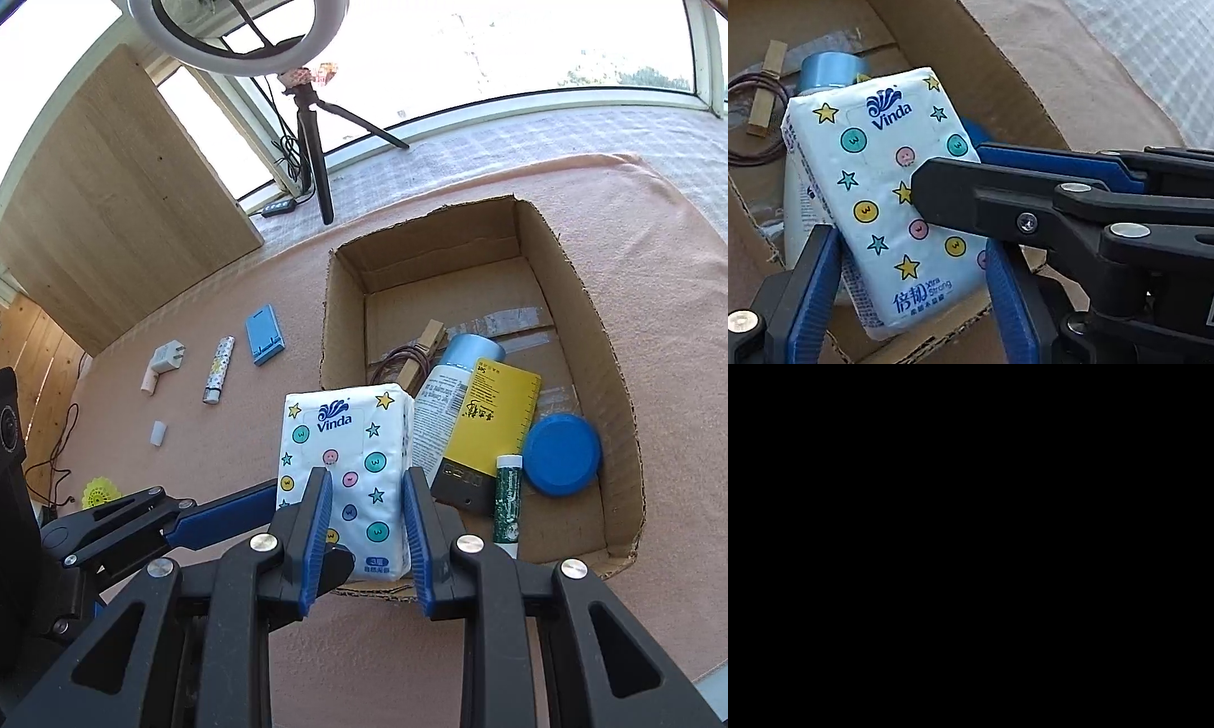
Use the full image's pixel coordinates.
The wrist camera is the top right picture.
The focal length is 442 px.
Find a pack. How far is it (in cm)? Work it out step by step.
Position in the image: (882, 192)
Edges: (845, 83), (951, 304)
Span in pixels = √((951 - 845)² + (304 - 83)²) = 245 px
Real span ≈ 7.2 cm
Depth = focal length · real span / span in pixels = 442 · 7.2 / 245 = 13.0 cm
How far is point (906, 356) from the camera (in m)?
0.149
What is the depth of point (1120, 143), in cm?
36.5
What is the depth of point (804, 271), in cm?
9.5
